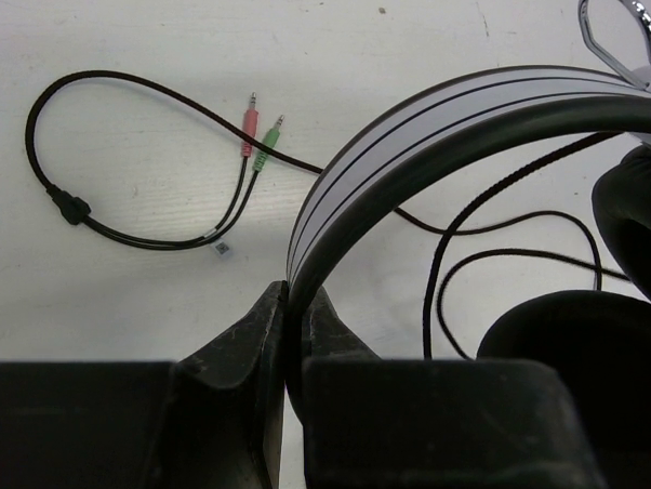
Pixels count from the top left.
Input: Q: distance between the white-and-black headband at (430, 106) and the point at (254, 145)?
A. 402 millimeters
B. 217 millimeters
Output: B
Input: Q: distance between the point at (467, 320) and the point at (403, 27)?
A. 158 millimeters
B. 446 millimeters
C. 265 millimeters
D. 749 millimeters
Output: C
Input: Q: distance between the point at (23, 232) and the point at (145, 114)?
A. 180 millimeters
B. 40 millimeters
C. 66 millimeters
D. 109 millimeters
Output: D
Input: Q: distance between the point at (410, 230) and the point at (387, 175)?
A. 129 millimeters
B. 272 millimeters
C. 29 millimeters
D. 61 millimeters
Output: B
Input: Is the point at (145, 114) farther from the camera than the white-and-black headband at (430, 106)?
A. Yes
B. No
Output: A
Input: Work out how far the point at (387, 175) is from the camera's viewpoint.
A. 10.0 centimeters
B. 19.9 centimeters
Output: A
